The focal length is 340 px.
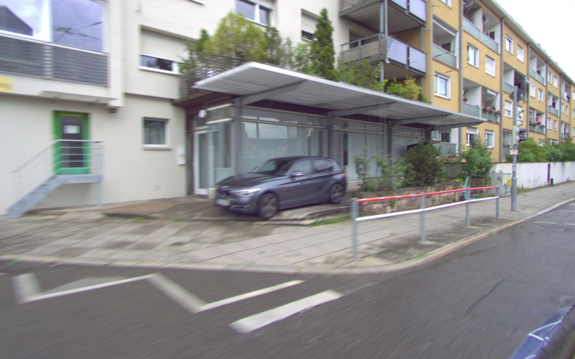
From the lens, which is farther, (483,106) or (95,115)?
(483,106)

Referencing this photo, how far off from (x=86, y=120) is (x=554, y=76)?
53776 millimetres

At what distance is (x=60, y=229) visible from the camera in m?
7.06

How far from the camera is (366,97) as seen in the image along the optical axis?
10.6 meters

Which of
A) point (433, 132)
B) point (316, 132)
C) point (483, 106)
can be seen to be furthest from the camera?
point (483, 106)

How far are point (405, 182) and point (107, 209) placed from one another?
9375 mm

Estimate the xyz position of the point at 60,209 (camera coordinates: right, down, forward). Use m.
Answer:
(-6.10, 0.78, 8.74)

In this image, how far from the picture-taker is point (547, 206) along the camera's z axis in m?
13.8

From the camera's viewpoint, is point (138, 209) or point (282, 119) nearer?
point (138, 209)

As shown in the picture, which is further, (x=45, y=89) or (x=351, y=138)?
(x=351, y=138)

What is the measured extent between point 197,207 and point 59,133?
609 centimetres

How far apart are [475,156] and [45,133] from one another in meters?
16.0

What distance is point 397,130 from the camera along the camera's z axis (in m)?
17.3

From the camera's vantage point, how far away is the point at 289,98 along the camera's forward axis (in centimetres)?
1045

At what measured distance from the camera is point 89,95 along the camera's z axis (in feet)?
31.4

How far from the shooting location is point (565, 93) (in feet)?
157

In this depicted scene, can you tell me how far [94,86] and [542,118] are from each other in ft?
154

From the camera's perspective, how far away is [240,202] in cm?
780

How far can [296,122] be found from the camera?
40.2 ft

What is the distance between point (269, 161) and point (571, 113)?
62.6 metres

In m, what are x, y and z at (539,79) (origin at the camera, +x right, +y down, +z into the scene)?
(27.59, -10.60, 38.13)

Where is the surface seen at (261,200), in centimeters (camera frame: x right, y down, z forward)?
(-62, 48, 793)

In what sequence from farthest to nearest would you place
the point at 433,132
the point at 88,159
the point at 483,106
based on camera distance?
the point at 483,106
the point at 433,132
the point at 88,159
